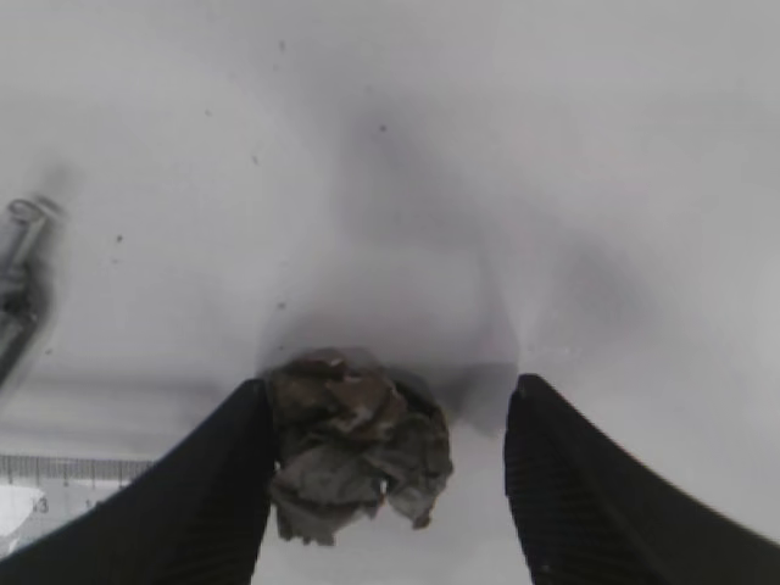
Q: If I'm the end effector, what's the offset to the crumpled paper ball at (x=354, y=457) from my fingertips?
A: Left 0.6 centimeters, then down 0.2 centimeters, then back 1.6 centimeters
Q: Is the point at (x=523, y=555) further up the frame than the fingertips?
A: No
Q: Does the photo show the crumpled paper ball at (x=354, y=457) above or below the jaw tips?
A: Below
